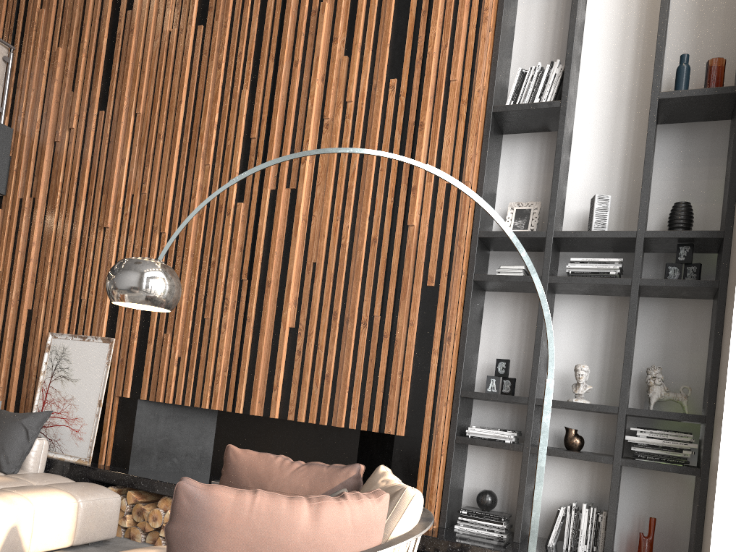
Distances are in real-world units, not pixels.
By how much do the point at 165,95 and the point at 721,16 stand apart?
154 inches

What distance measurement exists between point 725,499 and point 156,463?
3.87 meters

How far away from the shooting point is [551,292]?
13.2ft

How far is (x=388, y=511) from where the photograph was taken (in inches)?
87.9

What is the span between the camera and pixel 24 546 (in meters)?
3.55

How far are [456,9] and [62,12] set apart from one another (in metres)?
3.69

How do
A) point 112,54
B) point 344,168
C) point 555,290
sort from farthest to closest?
point 112,54, point 344,168, point 555,290

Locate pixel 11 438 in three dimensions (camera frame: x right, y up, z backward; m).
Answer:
(-2.61, -1.18, -4.51)

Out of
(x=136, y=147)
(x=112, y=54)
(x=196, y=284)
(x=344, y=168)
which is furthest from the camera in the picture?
(x=112, y=54)

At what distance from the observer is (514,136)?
4.55m

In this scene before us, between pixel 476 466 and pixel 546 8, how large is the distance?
3160mm

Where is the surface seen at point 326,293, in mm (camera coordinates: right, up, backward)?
(-282, -120, -4290)

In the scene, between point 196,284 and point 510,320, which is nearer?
point 510,320

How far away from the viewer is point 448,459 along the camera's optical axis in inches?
152

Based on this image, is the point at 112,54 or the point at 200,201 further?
the point at 112,54

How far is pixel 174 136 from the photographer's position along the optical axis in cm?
513

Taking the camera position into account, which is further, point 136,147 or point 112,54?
point 112,54

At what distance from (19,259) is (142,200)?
1.41 metres

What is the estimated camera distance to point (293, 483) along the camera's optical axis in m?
2.95

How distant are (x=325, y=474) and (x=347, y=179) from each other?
7.15 ft

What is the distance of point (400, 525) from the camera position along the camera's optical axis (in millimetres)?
2209

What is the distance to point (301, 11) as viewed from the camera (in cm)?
487

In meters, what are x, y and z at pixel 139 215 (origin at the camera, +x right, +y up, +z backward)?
(-1.81, 0.46, -5.15)
